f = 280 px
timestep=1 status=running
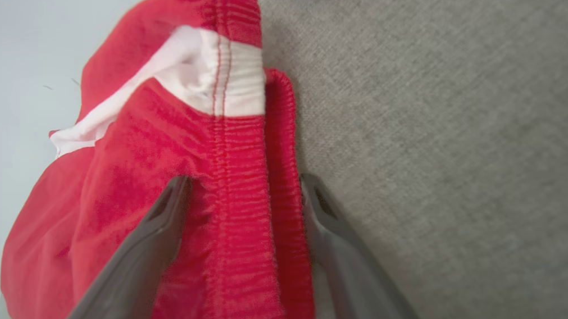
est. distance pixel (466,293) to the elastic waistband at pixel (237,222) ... 63 mm
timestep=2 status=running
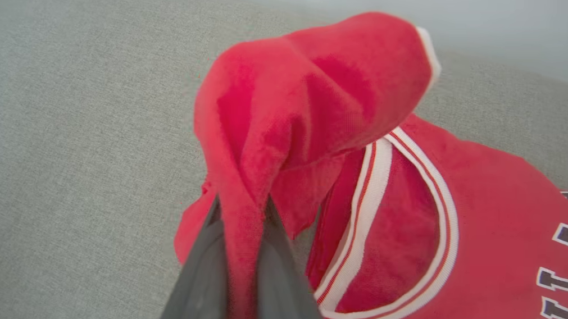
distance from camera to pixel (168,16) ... 294 mm
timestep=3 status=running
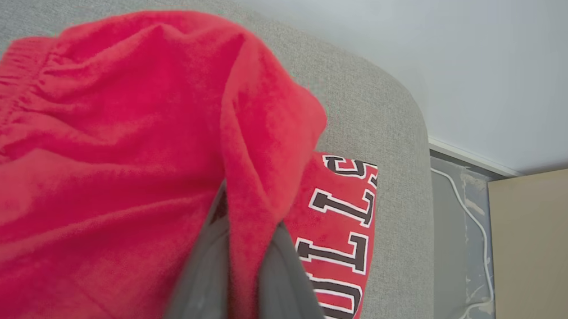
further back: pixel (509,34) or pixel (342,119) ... pixel (509,34)
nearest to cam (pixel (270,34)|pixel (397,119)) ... pixel (270,34)
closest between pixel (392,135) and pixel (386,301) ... pixel (386,301)
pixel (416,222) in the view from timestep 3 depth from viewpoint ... 245 mm
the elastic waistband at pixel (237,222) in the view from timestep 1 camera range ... 90 mm
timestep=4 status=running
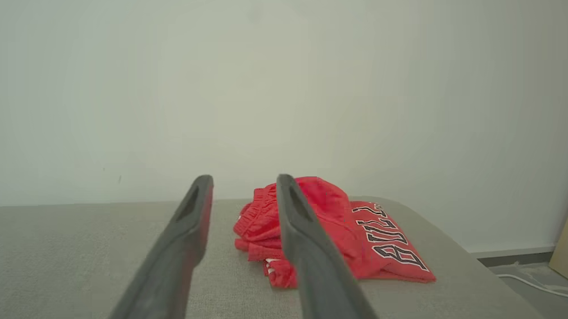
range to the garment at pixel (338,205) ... 366 mm
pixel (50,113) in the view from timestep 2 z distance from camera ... 248 mm
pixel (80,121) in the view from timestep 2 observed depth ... 246 mm
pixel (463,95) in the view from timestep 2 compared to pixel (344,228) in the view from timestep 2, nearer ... pixel (344,228) in the view from timestep 2
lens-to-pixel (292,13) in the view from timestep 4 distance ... 617 mm
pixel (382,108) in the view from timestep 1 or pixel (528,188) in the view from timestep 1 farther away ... pixel (382,108) in the view from timestep 1
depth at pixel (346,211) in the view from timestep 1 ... 88 mm
